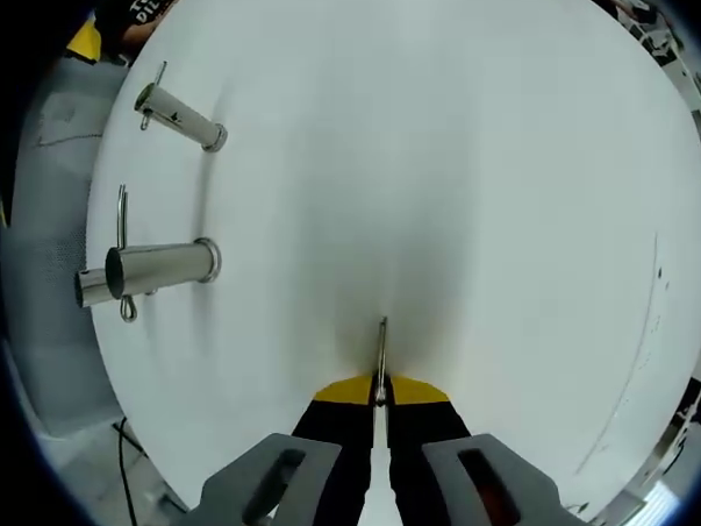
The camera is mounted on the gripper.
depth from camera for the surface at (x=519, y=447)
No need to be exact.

11 cm

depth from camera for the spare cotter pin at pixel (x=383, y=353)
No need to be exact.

12 cm

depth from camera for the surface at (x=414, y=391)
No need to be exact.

9 cm

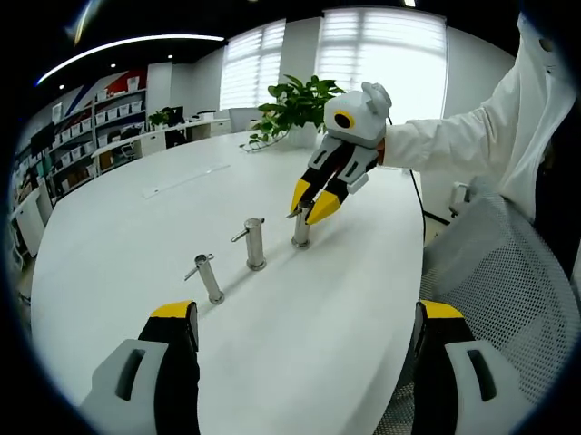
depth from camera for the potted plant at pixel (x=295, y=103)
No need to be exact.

71 cm

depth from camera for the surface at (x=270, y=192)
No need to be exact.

43 cm

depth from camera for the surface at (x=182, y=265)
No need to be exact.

22 cm

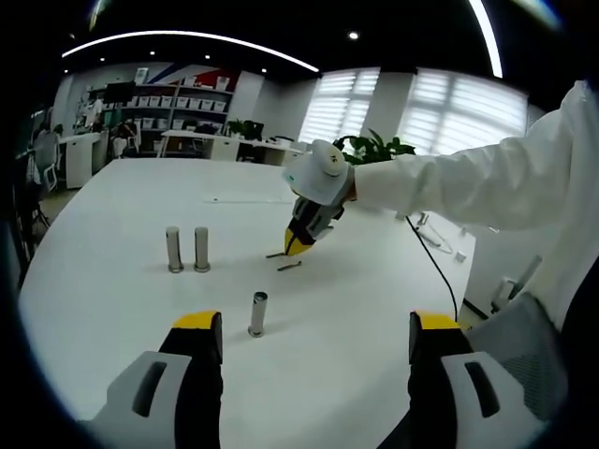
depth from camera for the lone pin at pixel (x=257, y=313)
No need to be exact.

18 cm

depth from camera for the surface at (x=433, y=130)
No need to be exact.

201 cm

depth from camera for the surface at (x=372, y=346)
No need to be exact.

22 cm

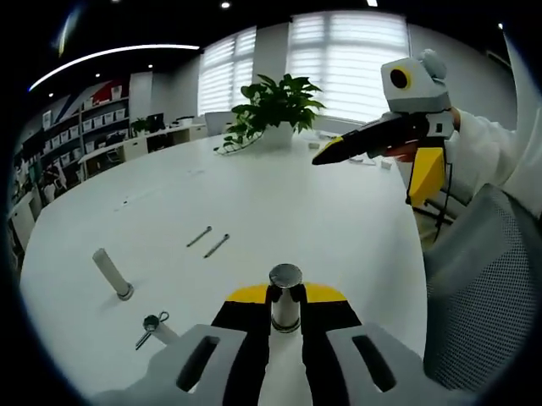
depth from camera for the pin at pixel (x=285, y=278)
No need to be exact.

10 cm

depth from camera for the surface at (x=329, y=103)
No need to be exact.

208 cm

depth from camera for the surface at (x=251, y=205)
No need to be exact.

33 cm

